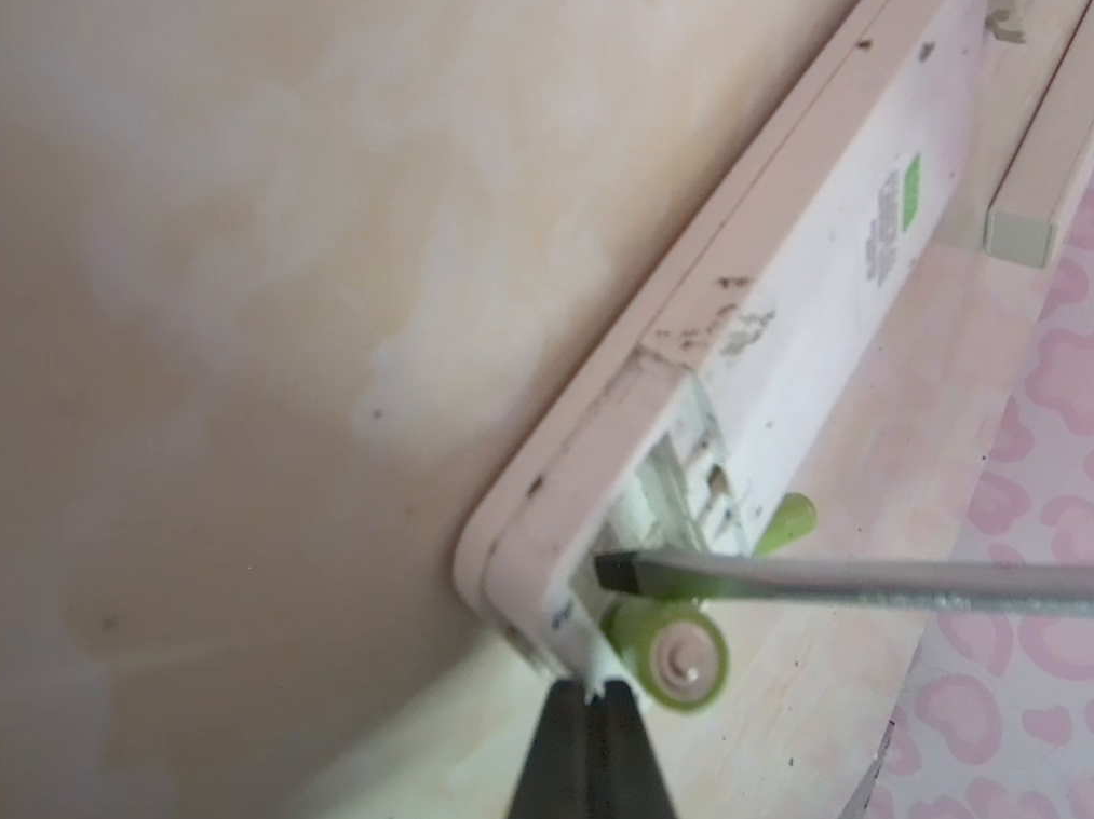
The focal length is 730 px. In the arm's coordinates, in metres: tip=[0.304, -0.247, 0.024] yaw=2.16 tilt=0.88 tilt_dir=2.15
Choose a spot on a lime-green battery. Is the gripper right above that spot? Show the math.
Lime-green battery: pixel (684, 661)
Where the gripper would land: (484, 652)
Gap right in the picture ≈ 0.014 m
Gap up in the picture ≈ 0.003 m
Picture right, in the arm's axes = (cos(yaw), sin(yaw)) = (cos(2.16), sin(2.16)) = (-0.556, 0.831)
Picture up, in the arm's axes = (-sin(yaw), cos(yaw)) = (-0.831, -0.556)
Move = gap right × picture right + gap up × picture up = 0.014 × (-0.556, 0.831) + 0.003 × (-0.831, -0.556) = (-0.010, 0.010) m
New position = tip + move = (0.304, -0.247) + (-0.010, 0.010) = (0.294, -0.237) m
Distance to move = √((-0.010)² + 0.010²) = 0.014 m
Lined up (within 0.02 m)? 0.014 < 0.02, so yes
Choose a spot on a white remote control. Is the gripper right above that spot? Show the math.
White remote control: pixel (808, 289)
Where the gripper would land: (484, 652)
Gap right in the picture ≈ 0.054 m
Gap up in the picture ≈ 0.038 m
Picture right, in the arm's axes = (cos(yaw), sin(yaw)) = (cos(2.16), sin(2.16)) = (-0.556, 0.831)
Picture up, in the arm's axes = (-sin(yaw), cos(yaw)) = (-0.831, -0.556)
Move = gap right × picture right + gap up × picture up = 0.054 × (-0.556, 0.831) + 0.038 × (-0.831, -0.556) = (-0.062, 0.024) m
New position = tip + move = (0.304, -0.247) + (-0.062, 0.024) = (0.242, -0.223) m
Distance to move = √((-0.062)² + 0.024²) = 0.066 m
Lined up (within 0.02 m)? 0.066 ≥ 0.02, so no
